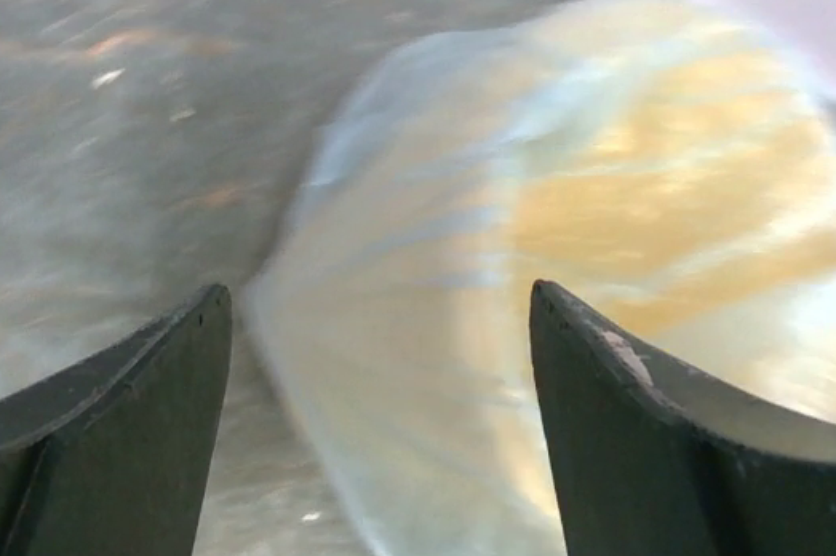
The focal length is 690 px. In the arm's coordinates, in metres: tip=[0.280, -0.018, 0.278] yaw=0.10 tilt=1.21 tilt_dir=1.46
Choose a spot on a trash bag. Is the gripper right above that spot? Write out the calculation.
Trash bag: at (726, 248)
Going straight down, the gripper lands at: (150, 363)
Gap right in the image ≈ 0.220 m
Gap up in the image ≈ 0.044 m
Image right, in the arm's axes = (cos(yaw), sin(yaw)) = (cos(0.10), sin(0.10)) = (0.995, 0.100)
Image up, in the arm's axes = (-sin(yaw), cos(yaw)) = (-0.100, 0.995)
Move = gap right × image right + gap up × image up = 0.220 × (0.995, 0.100) + 0.044 × (-0.100, 0.995) = (0.215, 0.066) m
New position = tip + move = (0.280, -0.018) + (0.215, 0.066) = (0.495, 0.048) m
Distance to move = √(0.215² + 0.066²) = 0.225 m
Lined up (within 0.02 m)? 0.225 ≥ 0.02, so no
